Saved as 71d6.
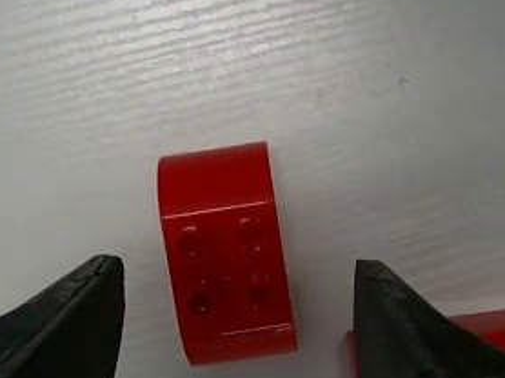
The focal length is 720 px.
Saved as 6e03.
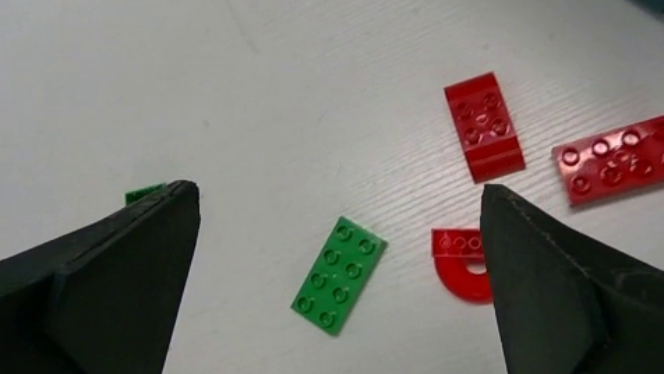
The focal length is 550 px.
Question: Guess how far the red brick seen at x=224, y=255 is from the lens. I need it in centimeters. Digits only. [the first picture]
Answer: 20

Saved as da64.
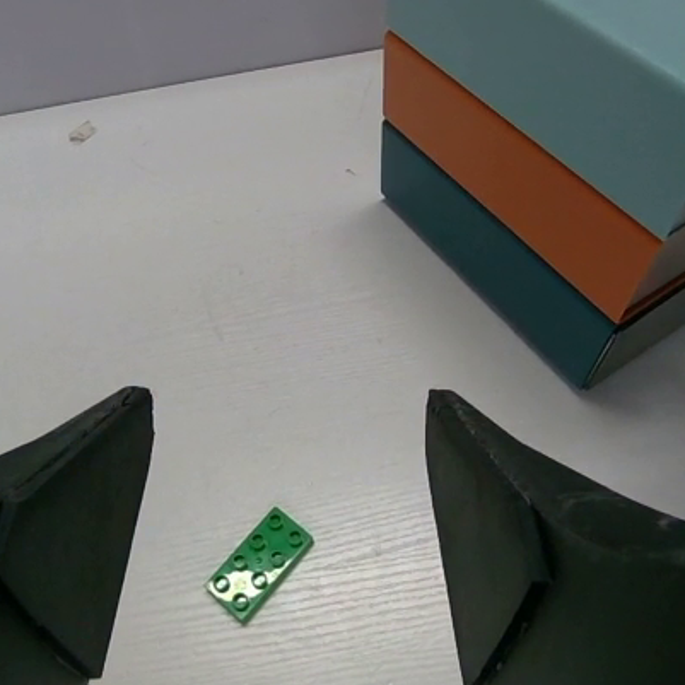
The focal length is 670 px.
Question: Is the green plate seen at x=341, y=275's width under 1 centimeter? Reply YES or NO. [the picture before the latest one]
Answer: NO

